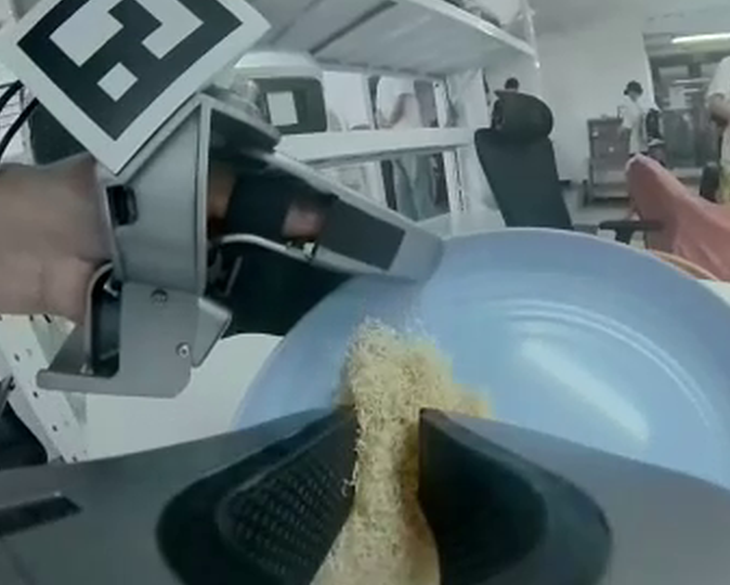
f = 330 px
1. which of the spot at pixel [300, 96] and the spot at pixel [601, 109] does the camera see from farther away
the spot at pixel [601, 109]
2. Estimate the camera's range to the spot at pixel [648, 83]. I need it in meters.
2.98 m
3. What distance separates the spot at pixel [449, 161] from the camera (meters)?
1.82 m
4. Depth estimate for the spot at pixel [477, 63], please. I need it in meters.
1.38 m
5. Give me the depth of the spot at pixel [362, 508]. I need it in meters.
0.11 m
